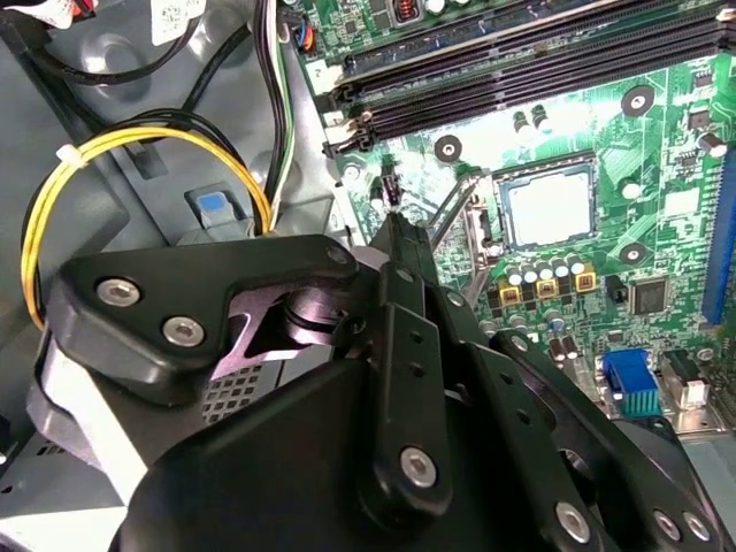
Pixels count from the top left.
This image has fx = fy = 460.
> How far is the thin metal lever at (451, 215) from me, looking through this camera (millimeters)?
Estimated at 212 mm.
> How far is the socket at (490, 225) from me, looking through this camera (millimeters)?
Estimated at 216 mm.
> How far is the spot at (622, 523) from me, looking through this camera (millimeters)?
Estimated at 80 mm.
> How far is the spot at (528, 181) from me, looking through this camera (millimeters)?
Estimated at 198 mm.
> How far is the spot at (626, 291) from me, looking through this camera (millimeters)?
Estimated at 227 mm.
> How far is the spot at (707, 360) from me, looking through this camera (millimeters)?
Estimated at 252 mm.
